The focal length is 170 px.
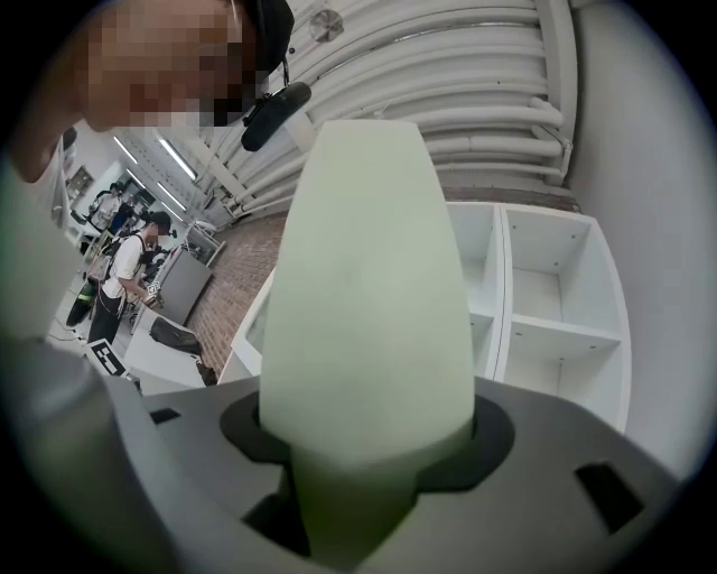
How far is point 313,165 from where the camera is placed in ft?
0.243

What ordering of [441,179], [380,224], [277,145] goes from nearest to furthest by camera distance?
[380,224] < [441,179] < [277,145]

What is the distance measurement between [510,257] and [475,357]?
0.233 m

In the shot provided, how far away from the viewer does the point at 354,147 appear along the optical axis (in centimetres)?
7.5

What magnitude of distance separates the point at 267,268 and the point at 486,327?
1.469 m

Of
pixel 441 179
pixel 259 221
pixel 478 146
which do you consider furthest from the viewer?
pixel 259 221

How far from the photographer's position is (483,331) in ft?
1.012

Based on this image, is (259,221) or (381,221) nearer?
(381,221)

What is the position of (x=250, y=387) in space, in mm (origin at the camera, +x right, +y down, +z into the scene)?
(-57, 51, 69)

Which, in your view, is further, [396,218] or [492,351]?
[492,351]

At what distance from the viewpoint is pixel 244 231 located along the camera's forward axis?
2219mm

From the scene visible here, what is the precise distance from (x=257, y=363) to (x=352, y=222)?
0.499 m

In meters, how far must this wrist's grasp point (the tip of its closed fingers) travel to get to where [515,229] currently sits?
0.549

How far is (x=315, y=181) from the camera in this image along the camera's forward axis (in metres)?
0.070

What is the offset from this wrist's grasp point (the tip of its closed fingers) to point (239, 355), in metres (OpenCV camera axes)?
(-0.385, 0.167, 0.339)

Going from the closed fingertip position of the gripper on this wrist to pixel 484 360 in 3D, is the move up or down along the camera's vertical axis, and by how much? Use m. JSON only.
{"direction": "down", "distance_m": 0.077}

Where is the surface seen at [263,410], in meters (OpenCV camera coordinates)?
(-0.038, 0.047, 0.050)

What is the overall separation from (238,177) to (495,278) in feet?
11.005

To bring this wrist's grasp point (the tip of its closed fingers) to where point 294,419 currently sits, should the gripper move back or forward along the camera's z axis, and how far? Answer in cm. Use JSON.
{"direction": "back", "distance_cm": 5.7}

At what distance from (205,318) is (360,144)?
7.159ft

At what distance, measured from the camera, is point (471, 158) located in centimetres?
76.3

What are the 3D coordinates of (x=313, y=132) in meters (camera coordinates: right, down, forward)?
(-0.407, -1.255, 1.077)

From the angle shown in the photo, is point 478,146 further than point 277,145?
No

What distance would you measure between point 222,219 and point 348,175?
4.203 m

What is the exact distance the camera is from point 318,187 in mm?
68

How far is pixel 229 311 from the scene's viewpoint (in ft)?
4.089

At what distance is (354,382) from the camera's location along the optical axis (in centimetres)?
5.0
